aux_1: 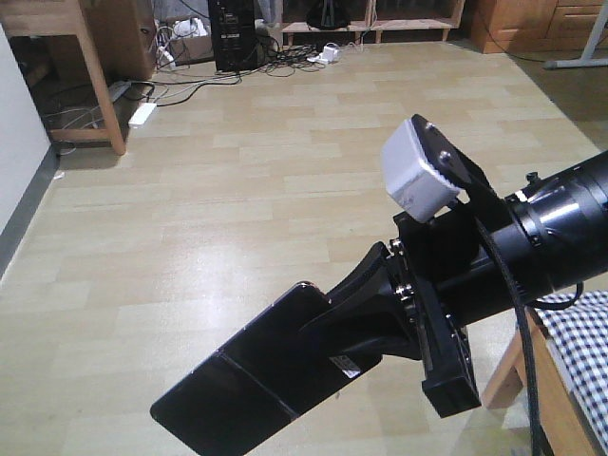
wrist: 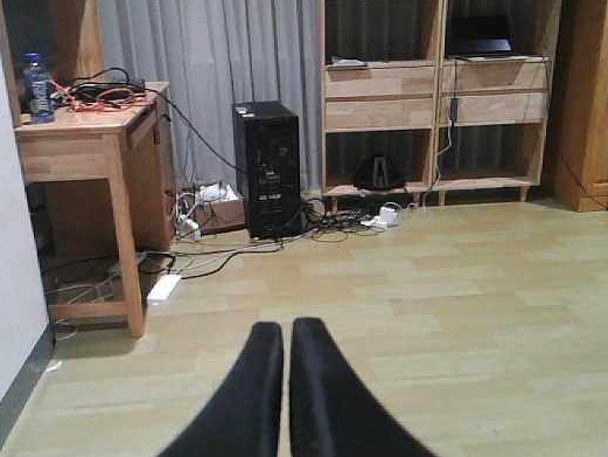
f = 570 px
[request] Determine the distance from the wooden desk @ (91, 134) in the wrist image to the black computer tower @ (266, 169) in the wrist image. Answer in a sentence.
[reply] Taking depth into account, the wooden desk @ (91, 134) in the wrist image and the black computer tower @ (266, 169) in the wrist image are 1.06 m apart.
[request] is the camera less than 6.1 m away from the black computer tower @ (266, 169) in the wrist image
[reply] yes
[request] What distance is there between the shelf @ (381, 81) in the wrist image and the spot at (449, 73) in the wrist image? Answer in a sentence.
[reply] The straight-line distance between the shelf @ (381, 81) in the wrist image and the spot at (449, 73) in the wrist image is 0.34 m.
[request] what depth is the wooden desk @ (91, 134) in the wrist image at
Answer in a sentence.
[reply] By my estimate, the wooden desk @ (91, 134) in the wrist image is 1.72 m from the camera.
